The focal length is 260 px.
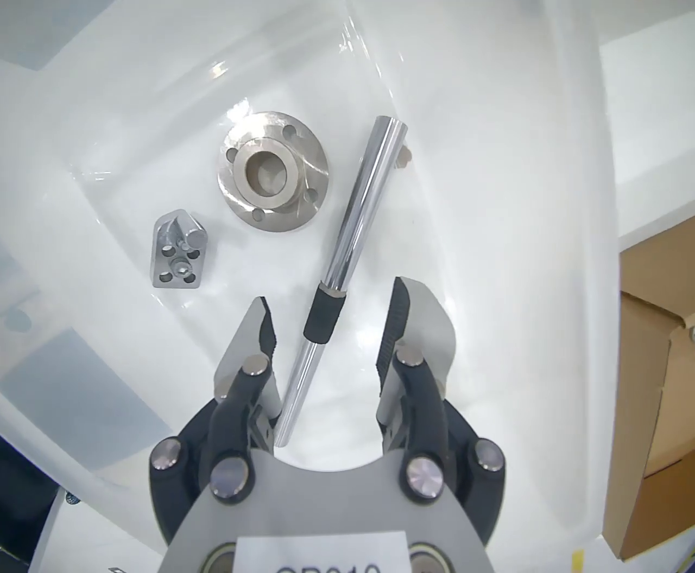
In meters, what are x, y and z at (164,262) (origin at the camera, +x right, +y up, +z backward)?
(-0.103, 0.015, -0.149)

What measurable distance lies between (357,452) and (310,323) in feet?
0.472

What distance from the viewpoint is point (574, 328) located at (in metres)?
0.183

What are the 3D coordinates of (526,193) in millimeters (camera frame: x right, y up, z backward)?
(106, 55, -147)

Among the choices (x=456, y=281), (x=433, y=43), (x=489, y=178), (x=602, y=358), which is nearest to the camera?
(x=433, y=43)

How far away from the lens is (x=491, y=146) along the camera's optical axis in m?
0.137

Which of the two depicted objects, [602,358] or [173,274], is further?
[602,358]

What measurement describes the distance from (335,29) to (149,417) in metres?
0.290

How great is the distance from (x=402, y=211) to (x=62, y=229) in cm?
20.5

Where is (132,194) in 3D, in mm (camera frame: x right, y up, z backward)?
(-120, 54, -143)

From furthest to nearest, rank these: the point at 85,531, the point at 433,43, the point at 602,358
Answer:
the point at 85,531, the point at 602,358, the point at 433,43

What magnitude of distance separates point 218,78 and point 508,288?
0.677ft

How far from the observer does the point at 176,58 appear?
11.8 centimetres

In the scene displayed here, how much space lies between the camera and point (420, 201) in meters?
0.149

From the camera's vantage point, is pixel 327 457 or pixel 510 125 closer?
pixel 510 125

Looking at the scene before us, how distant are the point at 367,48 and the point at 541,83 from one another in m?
0.092

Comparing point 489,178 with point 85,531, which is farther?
point 85,531

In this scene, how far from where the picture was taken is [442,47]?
119mm

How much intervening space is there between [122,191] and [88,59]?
0.068m

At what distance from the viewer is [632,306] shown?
0.162 meters

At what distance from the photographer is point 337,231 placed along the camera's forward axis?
156 millimetres

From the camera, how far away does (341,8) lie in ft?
0.368

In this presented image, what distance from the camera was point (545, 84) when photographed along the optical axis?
0.125 metres
